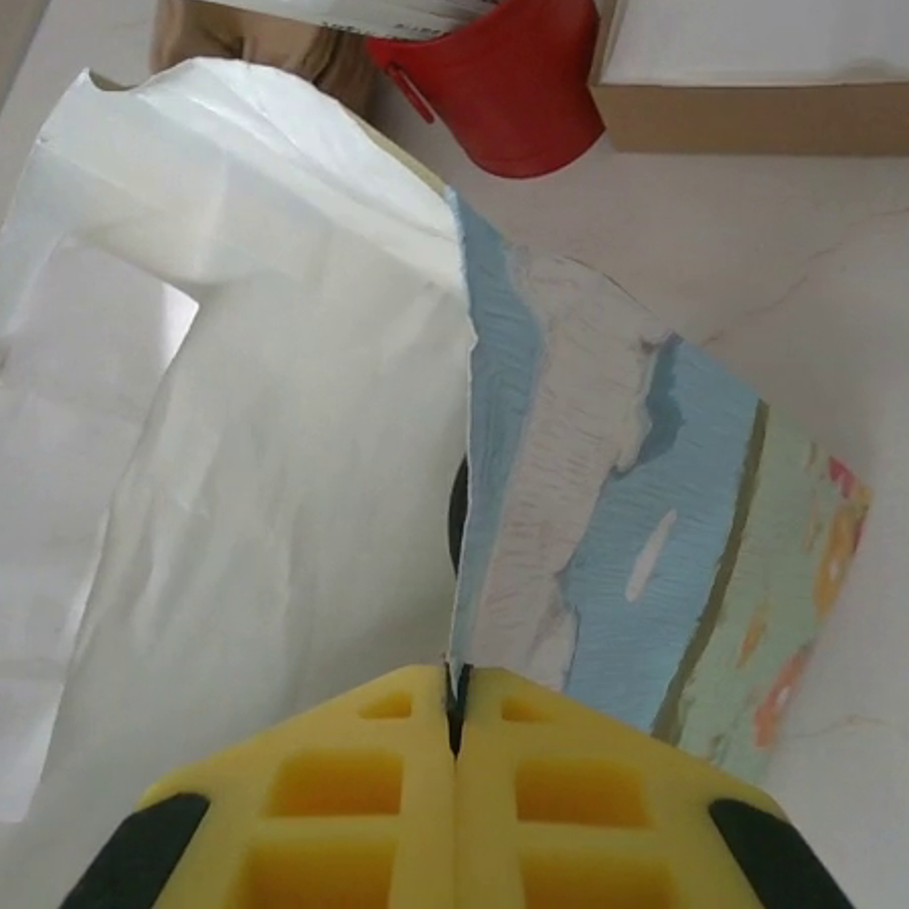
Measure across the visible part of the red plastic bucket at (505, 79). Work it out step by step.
Physical size ≈ 9.9 cm
Opposite edges: (373, 57), (592, 57)
Apparent size = 592 - 373 = 219 px
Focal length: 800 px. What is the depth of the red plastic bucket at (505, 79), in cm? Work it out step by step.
Depth = focal length × physical size / apparent size = 800 × 9.9 / 219 = 36.2 cm
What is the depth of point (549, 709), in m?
0.079
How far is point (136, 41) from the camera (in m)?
0.582
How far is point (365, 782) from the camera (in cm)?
7.2
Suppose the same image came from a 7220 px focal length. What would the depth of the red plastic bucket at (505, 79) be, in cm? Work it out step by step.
Depth = focal length × physical size / apparent size = 7220 × 9.9 / 219 = 326.4 cm
